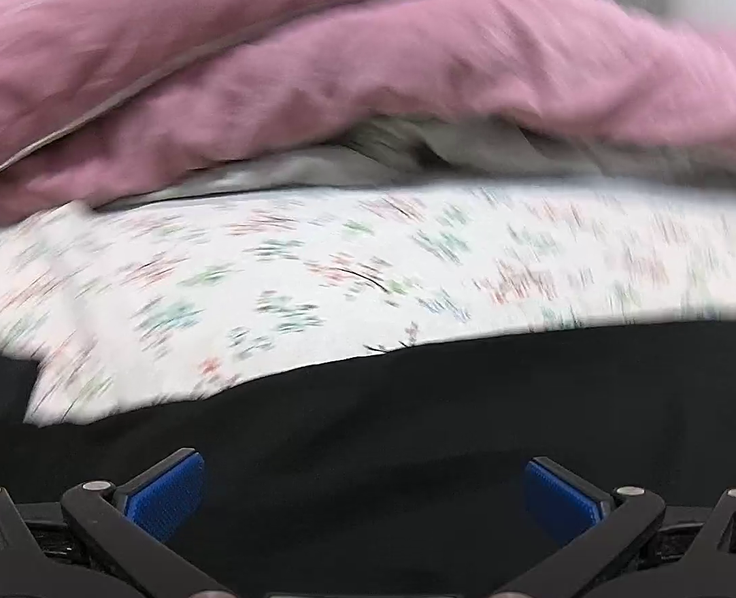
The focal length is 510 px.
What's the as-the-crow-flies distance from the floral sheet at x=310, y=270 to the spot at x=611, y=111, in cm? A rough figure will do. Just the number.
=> 37
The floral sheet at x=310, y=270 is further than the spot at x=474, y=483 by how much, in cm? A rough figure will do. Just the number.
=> 15
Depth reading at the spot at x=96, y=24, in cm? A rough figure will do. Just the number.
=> 40
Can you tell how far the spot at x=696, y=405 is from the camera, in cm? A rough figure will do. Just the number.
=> 22
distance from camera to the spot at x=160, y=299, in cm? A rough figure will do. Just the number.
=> 32
